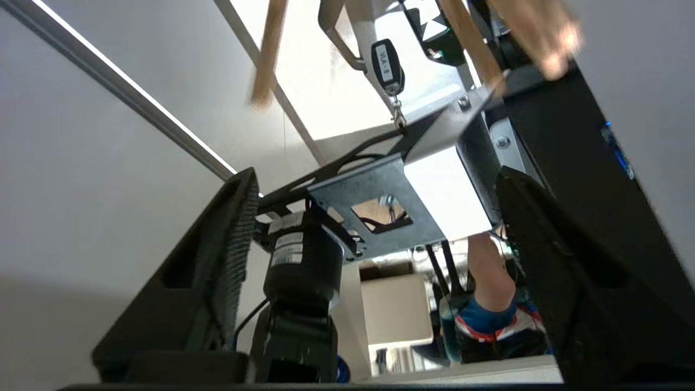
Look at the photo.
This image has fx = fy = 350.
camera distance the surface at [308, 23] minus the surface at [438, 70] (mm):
211
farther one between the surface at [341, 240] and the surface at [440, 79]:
surface at [440, 79]
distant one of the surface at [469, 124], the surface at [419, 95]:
surface at [419, 95]
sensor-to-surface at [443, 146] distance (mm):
307
